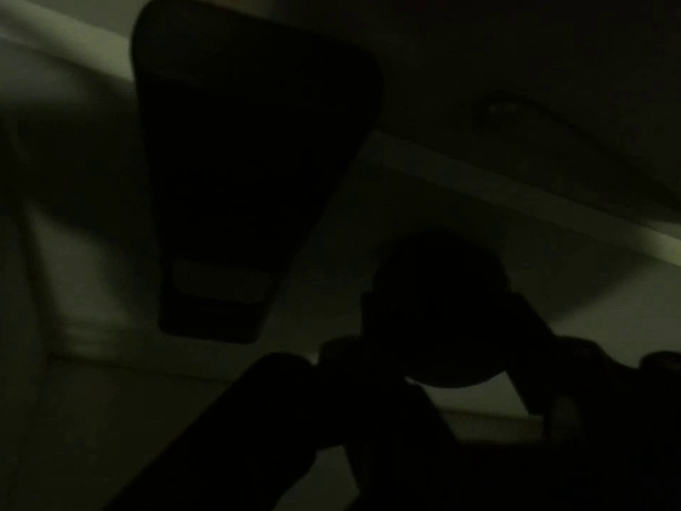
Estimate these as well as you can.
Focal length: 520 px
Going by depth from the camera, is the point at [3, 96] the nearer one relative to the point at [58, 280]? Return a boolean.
True
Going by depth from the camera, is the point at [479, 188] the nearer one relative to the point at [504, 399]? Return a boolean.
True
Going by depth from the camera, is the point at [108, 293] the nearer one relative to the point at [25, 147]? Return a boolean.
False
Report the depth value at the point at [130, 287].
The depth is 0.272 metres.
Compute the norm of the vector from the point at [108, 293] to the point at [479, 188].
I'd say 0.208 metres.
